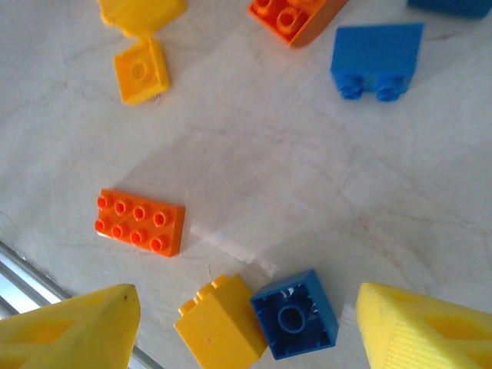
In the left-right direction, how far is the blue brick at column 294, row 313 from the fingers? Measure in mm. right 24mm
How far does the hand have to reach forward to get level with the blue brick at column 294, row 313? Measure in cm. 3.9cm
